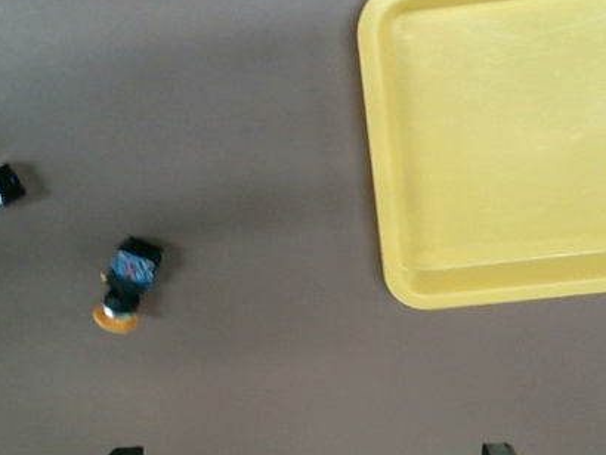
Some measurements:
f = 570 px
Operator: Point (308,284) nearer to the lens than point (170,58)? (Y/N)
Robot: N.
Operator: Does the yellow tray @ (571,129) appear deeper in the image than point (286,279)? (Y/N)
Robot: N.
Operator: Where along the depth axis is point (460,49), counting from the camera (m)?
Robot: Around 0.431 m.
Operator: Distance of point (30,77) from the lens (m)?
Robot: About 0.470 m.
